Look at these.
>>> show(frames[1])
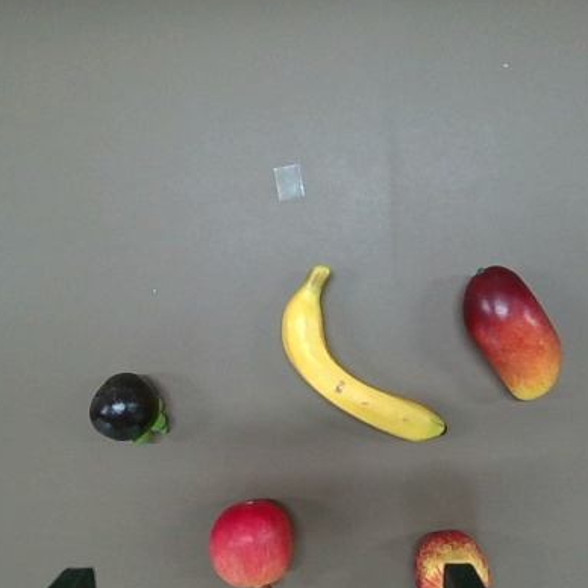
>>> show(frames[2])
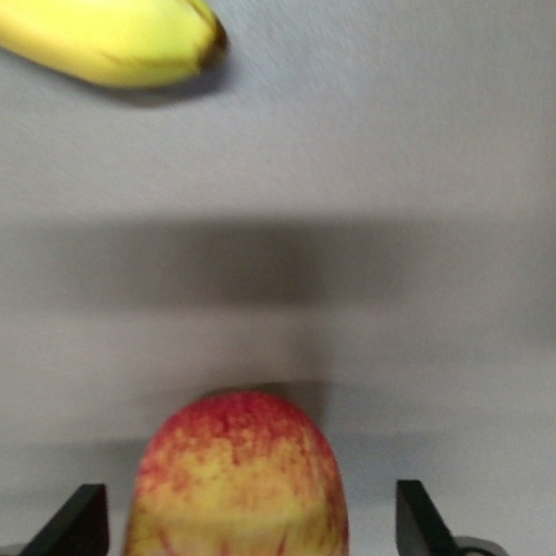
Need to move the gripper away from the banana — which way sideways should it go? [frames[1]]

left

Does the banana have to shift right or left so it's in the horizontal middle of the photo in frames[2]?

right

